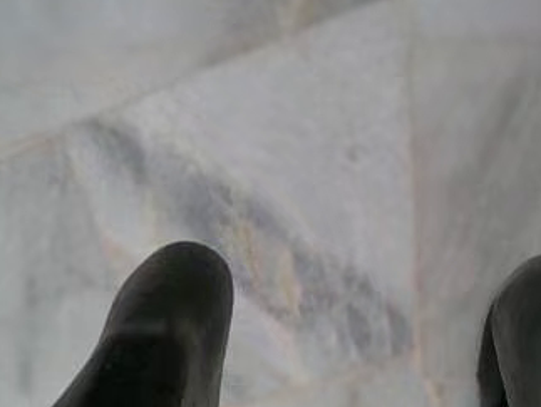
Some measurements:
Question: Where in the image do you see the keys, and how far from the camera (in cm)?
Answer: The camera can't see the keys from here.

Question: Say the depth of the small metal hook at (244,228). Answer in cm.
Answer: I can't spot any small metal hook.

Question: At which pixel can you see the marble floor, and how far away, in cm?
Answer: (196,82), 68.7 cm

